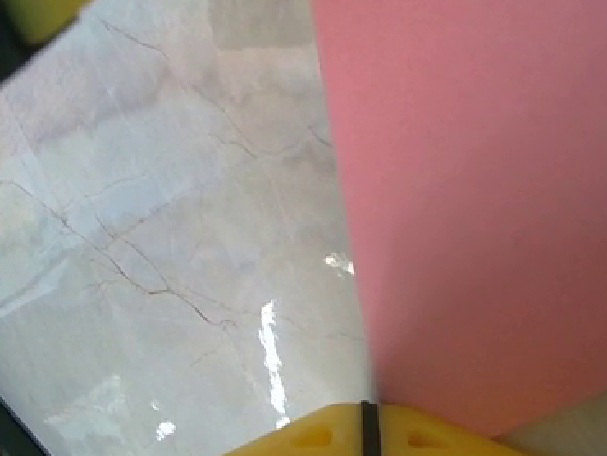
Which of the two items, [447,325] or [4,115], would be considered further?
[4,115]

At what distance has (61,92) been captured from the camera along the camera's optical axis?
0.13 meters

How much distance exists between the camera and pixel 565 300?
0.206 feet

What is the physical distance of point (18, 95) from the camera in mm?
142

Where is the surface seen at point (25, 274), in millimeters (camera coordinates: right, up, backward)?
(-80, -13, -195)

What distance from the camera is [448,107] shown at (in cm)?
6.3

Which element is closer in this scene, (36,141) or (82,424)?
(36,141)

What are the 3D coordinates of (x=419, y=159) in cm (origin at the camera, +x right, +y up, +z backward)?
(1.3, 0.7, -6.9)

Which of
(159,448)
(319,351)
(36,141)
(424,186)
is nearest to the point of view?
(424,186)

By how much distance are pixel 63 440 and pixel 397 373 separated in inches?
8.17

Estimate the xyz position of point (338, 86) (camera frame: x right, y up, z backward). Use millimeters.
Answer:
(4, 16, -73)

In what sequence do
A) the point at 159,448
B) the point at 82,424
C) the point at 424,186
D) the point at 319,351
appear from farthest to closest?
the point at 82,424 → the point at 159,448 → the point at 319,351 → the point at 424,186

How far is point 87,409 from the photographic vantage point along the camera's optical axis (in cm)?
21.2

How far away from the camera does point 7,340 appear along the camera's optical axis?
0.817ft

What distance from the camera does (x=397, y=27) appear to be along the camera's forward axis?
6.3 centimetres

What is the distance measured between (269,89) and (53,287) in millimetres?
124

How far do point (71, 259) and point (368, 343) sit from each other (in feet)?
0.32

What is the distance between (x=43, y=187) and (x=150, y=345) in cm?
4.4

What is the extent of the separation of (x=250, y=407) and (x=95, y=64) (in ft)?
0.22

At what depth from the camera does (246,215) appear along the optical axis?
3.86 inches

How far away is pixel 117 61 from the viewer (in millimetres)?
106

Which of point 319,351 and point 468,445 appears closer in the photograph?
point 468,445
